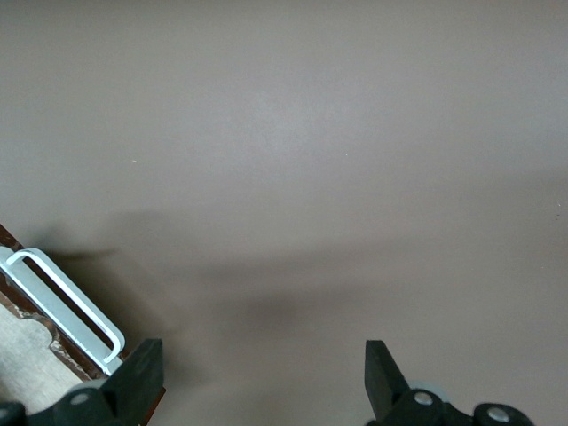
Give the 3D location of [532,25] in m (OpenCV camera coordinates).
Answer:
(0.369, -0.289, 0.515)

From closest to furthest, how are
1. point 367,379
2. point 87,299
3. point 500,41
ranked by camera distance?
point 367,379
point 87,299
point 500,41

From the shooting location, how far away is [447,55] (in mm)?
521

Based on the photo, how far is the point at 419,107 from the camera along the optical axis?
533 mm

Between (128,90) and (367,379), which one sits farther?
(128,90)

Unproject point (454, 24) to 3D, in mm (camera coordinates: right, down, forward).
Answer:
(253, -291, 515)

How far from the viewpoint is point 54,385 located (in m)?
0.422

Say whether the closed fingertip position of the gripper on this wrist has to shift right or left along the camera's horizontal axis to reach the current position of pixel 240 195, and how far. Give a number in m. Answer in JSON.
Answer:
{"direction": "left", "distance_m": 0.062}

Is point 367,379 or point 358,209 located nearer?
point 367,379

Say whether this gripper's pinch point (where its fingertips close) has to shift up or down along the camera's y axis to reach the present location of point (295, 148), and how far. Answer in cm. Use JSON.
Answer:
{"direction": "up", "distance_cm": 16.1}

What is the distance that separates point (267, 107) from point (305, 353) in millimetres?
414

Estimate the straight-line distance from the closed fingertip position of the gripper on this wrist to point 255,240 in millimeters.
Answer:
402

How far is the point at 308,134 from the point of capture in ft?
1.769

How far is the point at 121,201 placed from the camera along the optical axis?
21.87 inches

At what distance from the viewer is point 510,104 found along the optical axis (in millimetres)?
531

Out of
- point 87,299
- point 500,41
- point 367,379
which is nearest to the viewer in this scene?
point 367,379

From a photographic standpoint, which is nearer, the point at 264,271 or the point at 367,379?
the point at 367,379

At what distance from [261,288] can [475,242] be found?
0.361 metres

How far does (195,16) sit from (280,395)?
635 millimetres

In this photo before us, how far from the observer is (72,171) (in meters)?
0.549

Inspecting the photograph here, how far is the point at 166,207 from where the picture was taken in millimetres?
556

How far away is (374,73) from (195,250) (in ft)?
1.305

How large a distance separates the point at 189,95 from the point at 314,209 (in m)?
0.264

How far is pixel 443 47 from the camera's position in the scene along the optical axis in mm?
520

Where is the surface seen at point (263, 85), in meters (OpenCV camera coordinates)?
(-0.036, -0.204, 0.529)

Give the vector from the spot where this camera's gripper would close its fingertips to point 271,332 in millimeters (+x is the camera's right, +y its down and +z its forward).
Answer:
(-14, 143, 423)

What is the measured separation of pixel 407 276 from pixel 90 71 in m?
0.601
